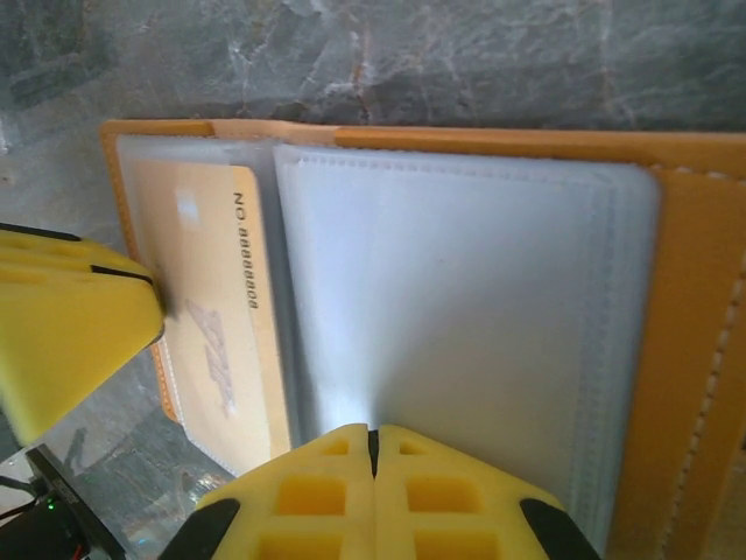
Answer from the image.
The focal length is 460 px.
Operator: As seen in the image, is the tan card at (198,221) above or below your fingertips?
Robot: Above
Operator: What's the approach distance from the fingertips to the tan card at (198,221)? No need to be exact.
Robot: 3 cm
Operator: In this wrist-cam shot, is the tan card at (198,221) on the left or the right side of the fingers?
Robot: Left
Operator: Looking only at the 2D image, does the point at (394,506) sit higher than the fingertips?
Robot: No
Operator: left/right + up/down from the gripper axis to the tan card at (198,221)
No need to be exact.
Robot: Left 4 cm, up 4 cm
